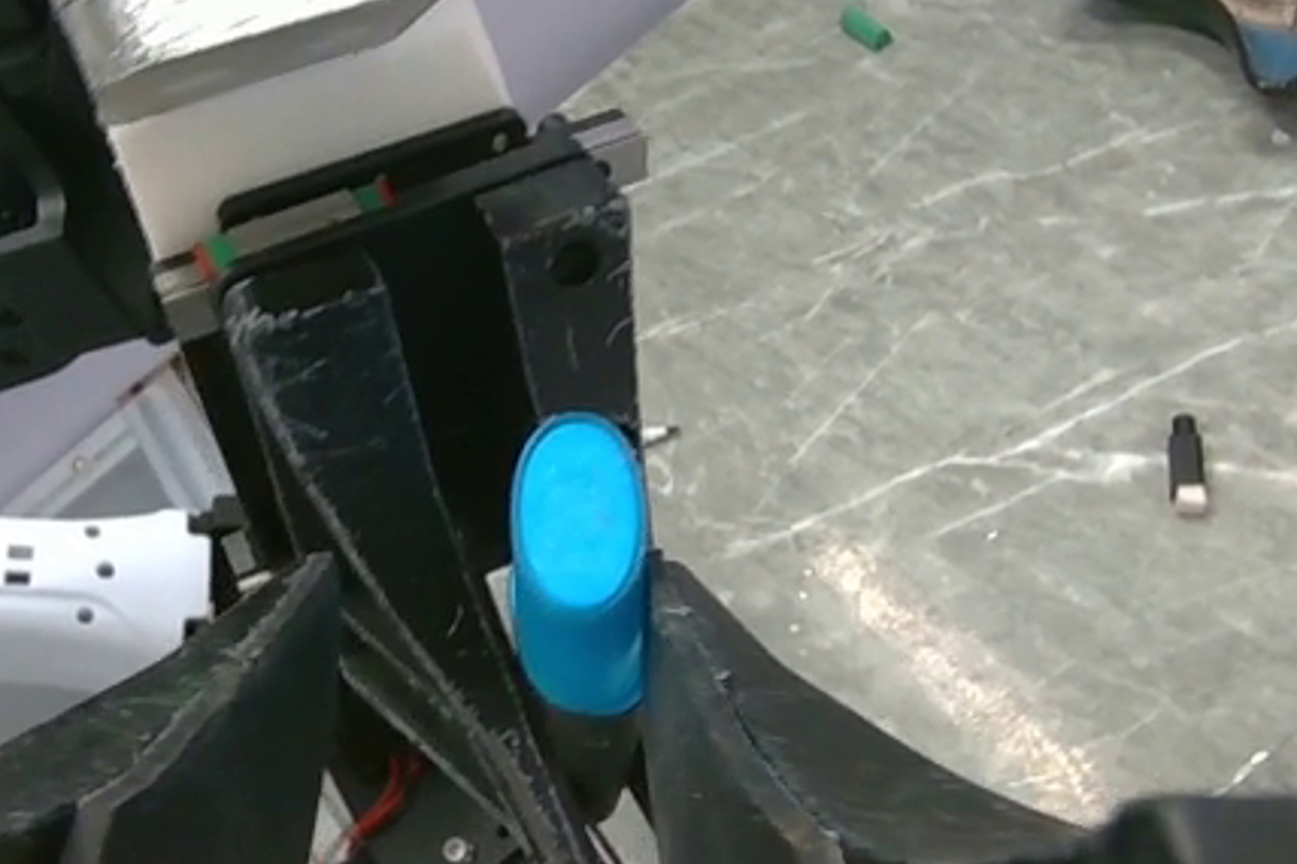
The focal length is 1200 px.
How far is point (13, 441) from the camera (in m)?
0.718
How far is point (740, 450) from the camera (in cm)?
56.1
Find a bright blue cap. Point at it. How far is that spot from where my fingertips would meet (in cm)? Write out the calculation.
Where the fingertips would meet: at (480, 593), depth ≈ 14.9 cm
Bright blue cap: at (577, 480), depth ≈ 13.5 cm
Ahead = object depth - fingertip depth = 13.5 - 14.9 = -1.4 cm
Right of the fingertips ≈ 1.1 cm
Down from the fingertips ≈ -1.4 cm
Straight-line distance = sqrt(ahead^2 + right^2 + down^2) = sqrt((-1.4)^2 + 1.1^2 + (-1.4)^2) = 2.3 cm
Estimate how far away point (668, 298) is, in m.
0.622
